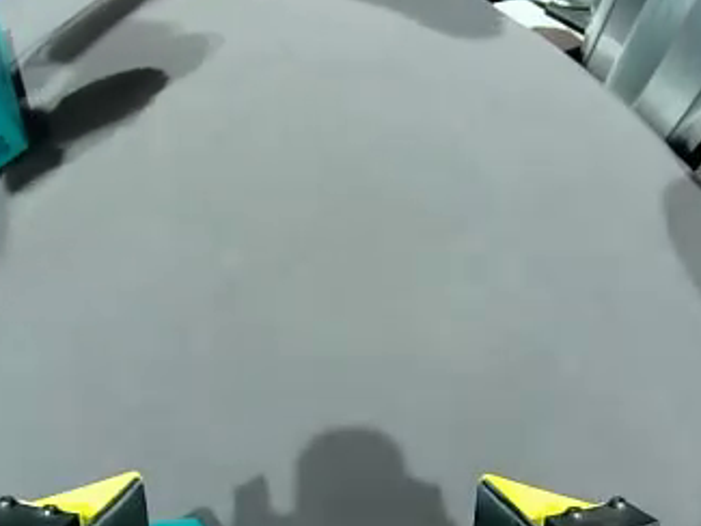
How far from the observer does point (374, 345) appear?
12.09 inches

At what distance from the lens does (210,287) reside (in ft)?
1.053

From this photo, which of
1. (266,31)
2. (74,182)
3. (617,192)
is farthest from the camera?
(266,31)

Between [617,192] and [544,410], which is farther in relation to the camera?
[617,192]

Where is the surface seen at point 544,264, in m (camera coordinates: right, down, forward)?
(0.158, -0.002, 0.350)

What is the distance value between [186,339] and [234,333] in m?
0.034

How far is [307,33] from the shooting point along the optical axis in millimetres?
484

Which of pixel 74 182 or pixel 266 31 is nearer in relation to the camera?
pixel 74 182

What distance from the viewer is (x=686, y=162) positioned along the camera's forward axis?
2.506 feet

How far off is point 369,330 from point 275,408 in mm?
84

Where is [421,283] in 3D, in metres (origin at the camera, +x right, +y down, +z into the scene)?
(0.052, 0.015, 0.333)

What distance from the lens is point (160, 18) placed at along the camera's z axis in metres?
0.503

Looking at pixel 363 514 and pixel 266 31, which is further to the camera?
pixel 266 31

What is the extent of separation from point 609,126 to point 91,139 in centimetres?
55.2

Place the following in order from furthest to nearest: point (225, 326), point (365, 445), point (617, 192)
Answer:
point (617, 192), point (225, 326), point (365, 445)

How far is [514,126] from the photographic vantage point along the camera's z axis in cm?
42.7

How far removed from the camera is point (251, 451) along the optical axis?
0.874 ft

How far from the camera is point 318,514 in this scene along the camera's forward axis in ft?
0.820

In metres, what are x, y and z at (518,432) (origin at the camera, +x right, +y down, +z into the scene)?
(0.117, 0.113, 0.283)

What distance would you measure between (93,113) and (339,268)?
12.53 inches

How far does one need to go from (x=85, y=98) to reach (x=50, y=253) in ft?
0.673

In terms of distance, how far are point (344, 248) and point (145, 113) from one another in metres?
0.253

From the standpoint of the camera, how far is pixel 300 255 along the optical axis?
33.8 centimetres
